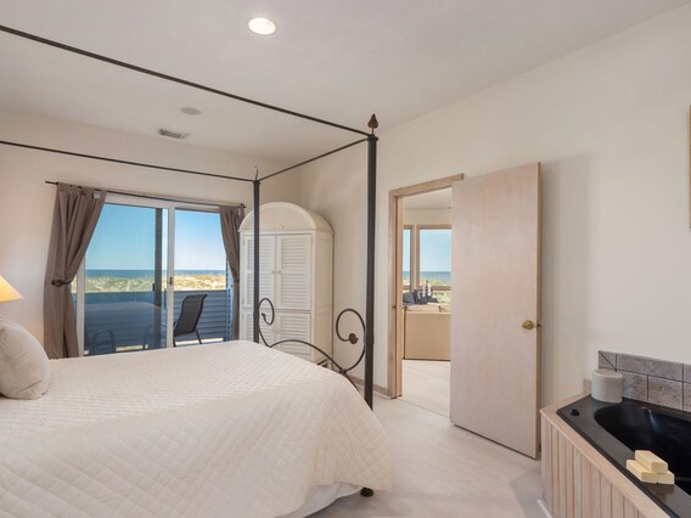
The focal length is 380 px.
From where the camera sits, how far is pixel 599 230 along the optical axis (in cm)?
236

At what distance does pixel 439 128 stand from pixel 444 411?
2498 millimetres

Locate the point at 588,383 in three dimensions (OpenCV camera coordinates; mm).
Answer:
(1479, 761, 2356)

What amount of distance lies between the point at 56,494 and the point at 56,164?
3.45 meters

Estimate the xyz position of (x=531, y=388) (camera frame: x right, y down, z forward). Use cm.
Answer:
(124, 87, 259)

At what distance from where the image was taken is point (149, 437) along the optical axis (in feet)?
4.68

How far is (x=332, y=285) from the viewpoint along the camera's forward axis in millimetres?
4589

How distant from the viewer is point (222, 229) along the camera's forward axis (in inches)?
182

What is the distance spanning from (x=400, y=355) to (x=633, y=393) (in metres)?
1.99

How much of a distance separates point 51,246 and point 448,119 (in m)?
3.81

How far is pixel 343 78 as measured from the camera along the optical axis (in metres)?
2.83

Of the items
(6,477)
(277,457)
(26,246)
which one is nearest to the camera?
(6,477)

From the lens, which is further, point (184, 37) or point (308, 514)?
point (184, 37)

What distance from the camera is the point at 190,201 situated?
173 inches

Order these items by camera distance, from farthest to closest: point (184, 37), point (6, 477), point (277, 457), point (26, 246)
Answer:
point (26, 246) > point (184, 37) > point (277, 457) > point (6, 477)

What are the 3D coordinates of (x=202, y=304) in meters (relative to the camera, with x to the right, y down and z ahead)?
(-1.66, 0.53, 4.43)

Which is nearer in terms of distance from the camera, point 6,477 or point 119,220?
point 6,477

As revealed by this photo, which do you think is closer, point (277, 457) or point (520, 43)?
point (277, 457)

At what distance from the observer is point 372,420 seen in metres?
2.05

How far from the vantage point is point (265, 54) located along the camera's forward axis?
8.24ft

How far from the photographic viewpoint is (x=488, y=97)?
299 centimetres

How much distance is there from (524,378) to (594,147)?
61.1 inches

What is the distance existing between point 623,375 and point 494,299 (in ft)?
2.84
